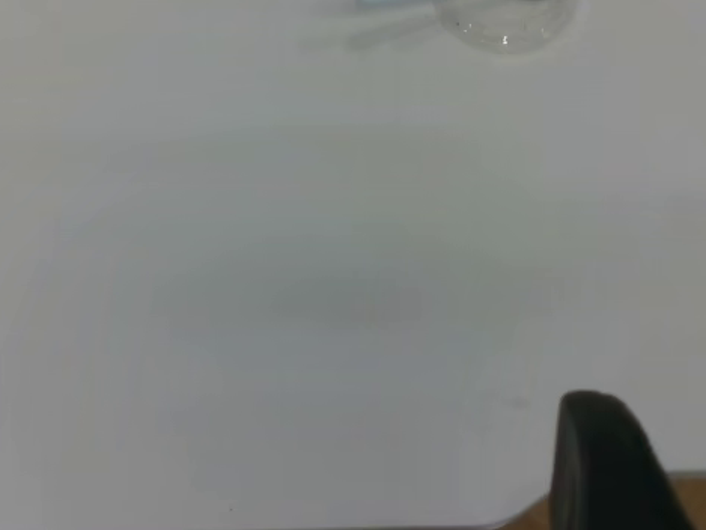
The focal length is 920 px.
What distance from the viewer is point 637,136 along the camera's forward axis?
538 mm

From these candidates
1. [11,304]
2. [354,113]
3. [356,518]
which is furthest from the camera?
[354,113]

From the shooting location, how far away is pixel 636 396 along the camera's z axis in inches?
18.70

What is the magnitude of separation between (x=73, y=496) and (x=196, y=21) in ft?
0.95

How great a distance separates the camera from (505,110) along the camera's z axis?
0.55 metres

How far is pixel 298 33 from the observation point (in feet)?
1.86

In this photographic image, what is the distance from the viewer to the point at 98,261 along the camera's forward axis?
1.656 ft

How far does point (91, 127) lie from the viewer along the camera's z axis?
53.9cm

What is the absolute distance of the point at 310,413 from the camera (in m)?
0.47

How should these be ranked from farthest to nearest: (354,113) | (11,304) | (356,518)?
(354,113)
(11,304)
(356,518)

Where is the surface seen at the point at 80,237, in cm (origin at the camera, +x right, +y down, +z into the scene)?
(-15.0, -1.5, 51.0)

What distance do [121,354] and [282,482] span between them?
4.26 inches

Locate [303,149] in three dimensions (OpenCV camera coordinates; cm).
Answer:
(-2.9, -6.7, 53.3)

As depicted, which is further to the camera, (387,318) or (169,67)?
(169,67)

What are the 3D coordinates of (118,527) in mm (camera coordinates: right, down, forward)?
(-113, 126, 451)

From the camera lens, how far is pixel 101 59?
21.98 inches

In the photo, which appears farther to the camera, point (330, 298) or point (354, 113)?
point (354, 113)

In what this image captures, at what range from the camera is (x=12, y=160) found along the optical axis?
1.739 feet

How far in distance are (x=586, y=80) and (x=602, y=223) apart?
0.316 feet

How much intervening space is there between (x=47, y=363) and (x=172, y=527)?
108 mm

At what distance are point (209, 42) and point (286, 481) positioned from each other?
0.27 m

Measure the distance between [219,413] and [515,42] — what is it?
11.25 inches

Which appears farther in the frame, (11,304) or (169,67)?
(169,67)
